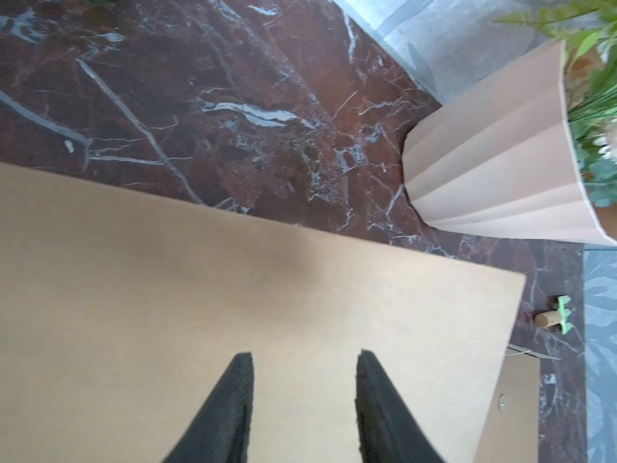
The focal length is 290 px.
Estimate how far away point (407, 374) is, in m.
0.129
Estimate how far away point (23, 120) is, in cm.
19.7
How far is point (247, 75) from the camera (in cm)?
29.1
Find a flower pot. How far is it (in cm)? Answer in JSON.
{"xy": [491, 168], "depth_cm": 28.3}
